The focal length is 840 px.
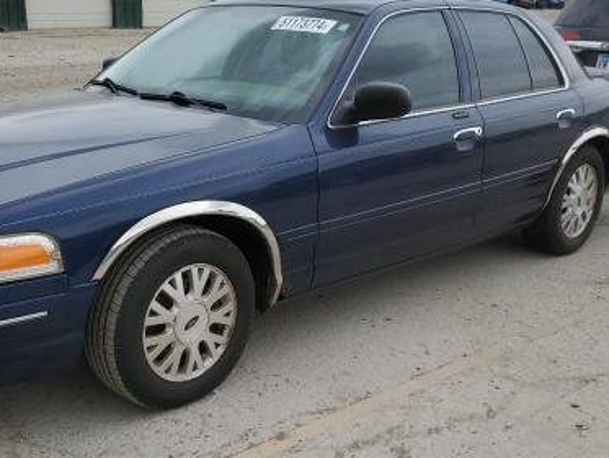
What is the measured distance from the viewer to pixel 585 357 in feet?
13.5

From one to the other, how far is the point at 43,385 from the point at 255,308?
0.99 m

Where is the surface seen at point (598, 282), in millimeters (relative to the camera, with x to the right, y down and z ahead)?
(1752, 318, 5198)

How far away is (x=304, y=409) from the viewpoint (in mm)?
3508

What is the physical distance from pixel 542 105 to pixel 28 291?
11.0 ft

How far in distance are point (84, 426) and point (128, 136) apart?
118 cm

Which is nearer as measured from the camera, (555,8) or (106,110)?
(106,110)

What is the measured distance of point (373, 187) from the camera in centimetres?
393

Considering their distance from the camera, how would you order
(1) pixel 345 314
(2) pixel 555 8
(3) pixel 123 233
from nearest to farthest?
1. (3) pixel 123 233
2. (1) pixel 345 314
3. (2) pixel 555 8

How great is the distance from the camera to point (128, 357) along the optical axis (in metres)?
3.12

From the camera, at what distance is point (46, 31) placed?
26296mm

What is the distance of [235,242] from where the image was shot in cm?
361

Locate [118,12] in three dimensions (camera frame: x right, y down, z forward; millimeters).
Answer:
(-6326, -7356, 28344)

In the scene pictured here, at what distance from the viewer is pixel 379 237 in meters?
4.07

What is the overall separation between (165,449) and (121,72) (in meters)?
2.21

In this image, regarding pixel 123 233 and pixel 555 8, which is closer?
pixel 123 233

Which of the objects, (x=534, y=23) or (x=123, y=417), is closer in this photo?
(x=123, y=417)

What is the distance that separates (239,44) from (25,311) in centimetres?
198

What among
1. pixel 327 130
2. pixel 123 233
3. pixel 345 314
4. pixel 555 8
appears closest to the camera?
pixel 123 233

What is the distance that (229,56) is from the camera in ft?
13.9

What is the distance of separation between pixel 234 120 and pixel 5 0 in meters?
24.5

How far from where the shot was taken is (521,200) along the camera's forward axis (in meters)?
5.00

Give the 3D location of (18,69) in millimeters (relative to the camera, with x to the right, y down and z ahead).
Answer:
(-5316, -2966, 15380)
